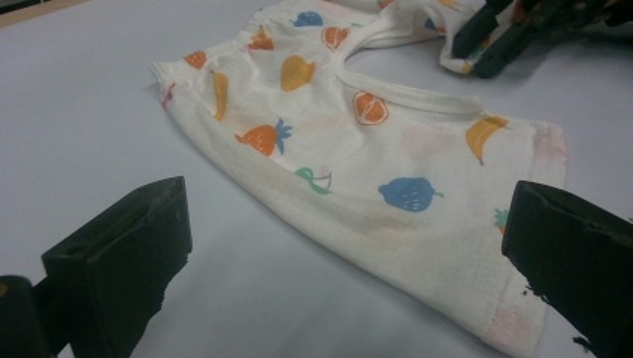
### What's the distance from my viewpoint to the shorts located at (359, 140)? I need it in cm. Format: JSON
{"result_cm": 21.0}

### Could you work out the distance between the shorts located at (359, 140) and the point at (41, 75)? I need it in cm. Format: JSON
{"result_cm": 26.0}

### Which of these two is further from the camera: the point at (533, 109), the point at (282, 32)? Format: JSON
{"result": "point at (282, 32)"}

